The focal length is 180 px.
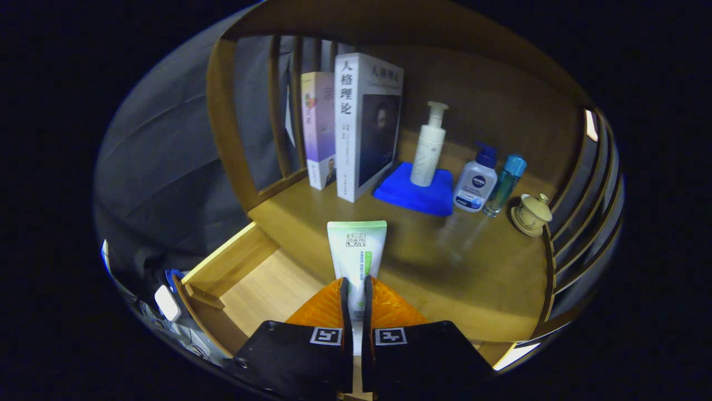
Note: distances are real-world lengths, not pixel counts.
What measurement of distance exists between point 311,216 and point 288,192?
0.088 meters

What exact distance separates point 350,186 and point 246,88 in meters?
0.675

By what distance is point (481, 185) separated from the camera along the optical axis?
237mm

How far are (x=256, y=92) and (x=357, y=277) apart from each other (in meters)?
0.795

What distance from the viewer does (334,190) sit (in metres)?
0.330

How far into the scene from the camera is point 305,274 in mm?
302

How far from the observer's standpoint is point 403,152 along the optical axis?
389mm

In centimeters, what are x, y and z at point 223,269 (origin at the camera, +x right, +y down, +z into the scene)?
(-23.6, 12.3, 23.2)

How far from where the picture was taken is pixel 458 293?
0.174 m

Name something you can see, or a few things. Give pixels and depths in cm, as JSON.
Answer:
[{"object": "wooden worktop", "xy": [445, 267], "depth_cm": 20.6}, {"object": "white-and-green squeeze tube", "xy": [356, 250], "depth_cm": 14.2}, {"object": "open wooden drawer", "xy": [261, 283], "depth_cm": 27.4}]

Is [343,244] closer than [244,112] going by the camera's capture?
Yes

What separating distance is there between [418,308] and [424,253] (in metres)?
0.087

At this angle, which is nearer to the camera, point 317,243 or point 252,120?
point 317,243

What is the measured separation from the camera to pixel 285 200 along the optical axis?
0.307 meters

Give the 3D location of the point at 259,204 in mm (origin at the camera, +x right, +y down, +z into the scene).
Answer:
(-181, -8, 294)

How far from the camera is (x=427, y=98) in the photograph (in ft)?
0.932

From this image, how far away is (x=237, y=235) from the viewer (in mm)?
250
